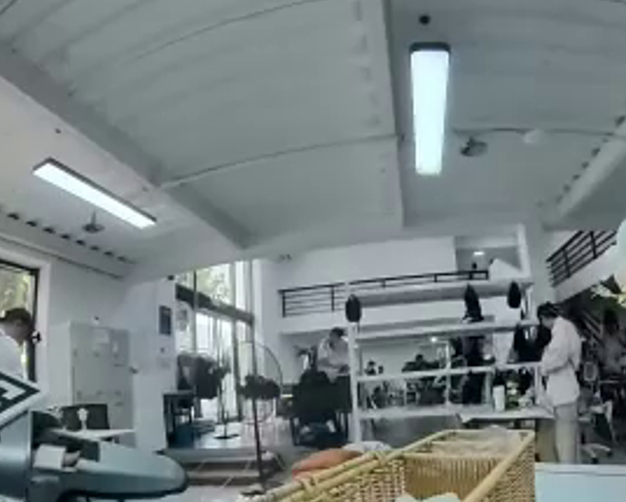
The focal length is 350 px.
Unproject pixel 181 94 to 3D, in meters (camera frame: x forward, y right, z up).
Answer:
(2.529, -0.908, 1.098)

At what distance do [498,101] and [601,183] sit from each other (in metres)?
1.50

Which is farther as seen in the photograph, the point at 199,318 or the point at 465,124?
the point at 199,318

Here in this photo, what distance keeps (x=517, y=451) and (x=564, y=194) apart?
4237mm

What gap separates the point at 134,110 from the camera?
2.61 meters

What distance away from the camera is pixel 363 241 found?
4257 mm

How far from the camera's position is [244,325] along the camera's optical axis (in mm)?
5171

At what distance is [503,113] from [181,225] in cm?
352.1

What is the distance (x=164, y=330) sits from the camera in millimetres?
5248

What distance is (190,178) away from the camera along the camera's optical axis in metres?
3.23

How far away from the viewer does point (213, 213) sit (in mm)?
3991

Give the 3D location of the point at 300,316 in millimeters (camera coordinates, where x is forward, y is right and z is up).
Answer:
(5259, -205, -950)

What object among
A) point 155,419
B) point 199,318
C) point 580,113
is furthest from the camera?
point 199,318

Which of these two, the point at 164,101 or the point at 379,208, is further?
the point at 379,208

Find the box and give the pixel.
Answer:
(421, 498)

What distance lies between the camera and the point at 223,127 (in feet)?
9.46

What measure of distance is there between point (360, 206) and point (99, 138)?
256.9cm

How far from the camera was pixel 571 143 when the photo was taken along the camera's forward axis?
108.53 inches
